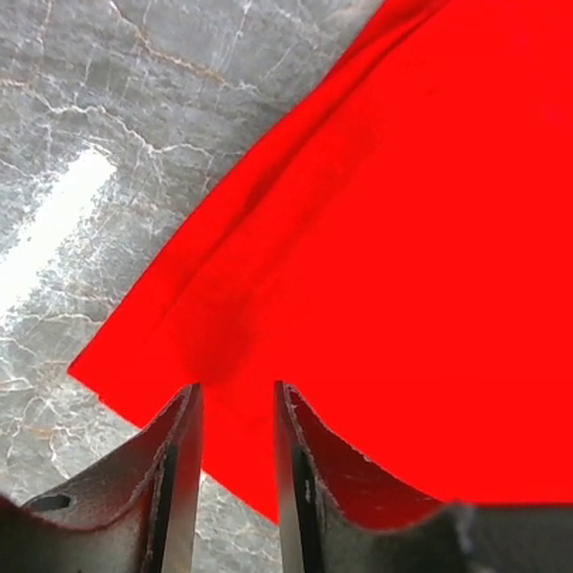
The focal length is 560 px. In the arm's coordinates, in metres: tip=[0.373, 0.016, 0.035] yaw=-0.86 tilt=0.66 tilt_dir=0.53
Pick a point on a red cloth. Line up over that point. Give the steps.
Red cloth: at (446, 250)
Where the gripper would land: (227, 374)
Error right in the picture ≈ 0.067 m
Error up in the picture ≈ 0.037 m
Picture right, in the arm's axes = (cos(yaw), sin(yaw)) = (cos(-0.86), sin(-0.86)) = (0.652, -0.758)
Picture up, in the arm's axes = (-sin(yaw), cos(yaw)) = (0.758, 0.652)
Move = error right × picture right + error up × picture up = 0.067 × (0.652, -0.758) + 0.037 × (0.758, 0.652) = (0.072, -0.027) m
Target = tip + move = (0.373, 0.016) + (0.072, -0.027) = (0.445, -0.011) m
Length of the move = √(0.072² + (-0.027)²) = 0.077 m
Lined up to begin with (within 0.02 m)? 0.077 ≥ 0.02, so no
